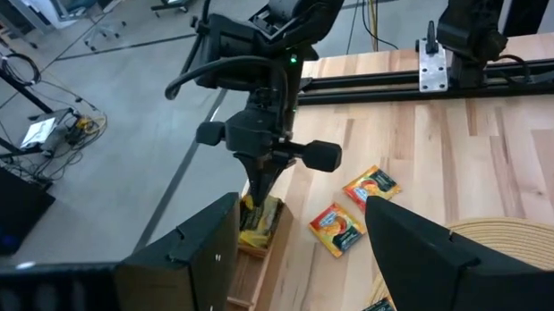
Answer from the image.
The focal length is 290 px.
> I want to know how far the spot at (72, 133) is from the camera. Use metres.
It's 2.703 metres away.
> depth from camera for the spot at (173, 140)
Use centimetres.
Approximately 219.9 centimetres.
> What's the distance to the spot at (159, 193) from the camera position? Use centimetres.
189.1 centimetres, roughly.
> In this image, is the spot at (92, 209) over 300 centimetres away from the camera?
no
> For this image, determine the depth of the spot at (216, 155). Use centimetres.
Roughly 193.9 centimetres from the viewpoint.
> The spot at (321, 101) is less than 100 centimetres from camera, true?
yes
